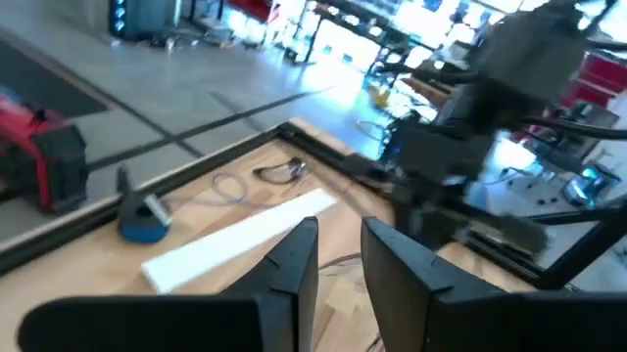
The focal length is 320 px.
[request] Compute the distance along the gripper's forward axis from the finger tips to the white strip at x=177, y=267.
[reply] 26.5 centimetres.
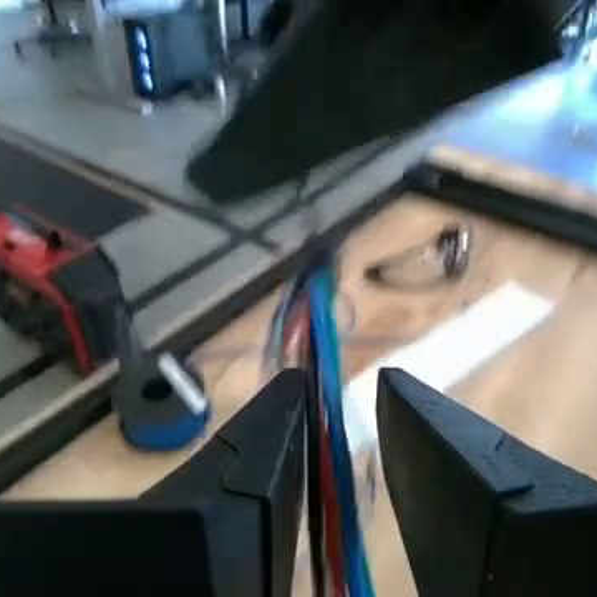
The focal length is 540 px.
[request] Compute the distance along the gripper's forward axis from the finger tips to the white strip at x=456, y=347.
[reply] 34.6 centimetres.
